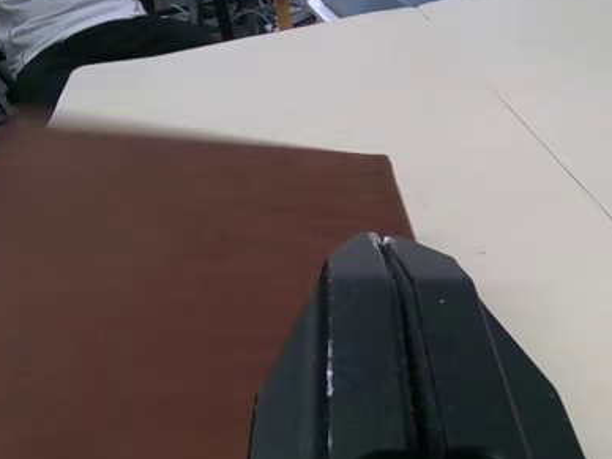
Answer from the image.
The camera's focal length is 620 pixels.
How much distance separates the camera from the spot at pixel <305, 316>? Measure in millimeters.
77 mm, roughly.
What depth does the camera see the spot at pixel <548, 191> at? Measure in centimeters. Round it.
Approximately 37 cm.
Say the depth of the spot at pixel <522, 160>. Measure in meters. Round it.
Somewhere near 0.40 m.
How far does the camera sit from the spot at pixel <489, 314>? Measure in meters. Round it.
Somewhere near 0.08 m.
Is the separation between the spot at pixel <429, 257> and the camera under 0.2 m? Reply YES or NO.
YES
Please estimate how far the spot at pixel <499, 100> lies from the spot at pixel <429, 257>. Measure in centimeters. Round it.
Roughly 43 cm in a straight line.
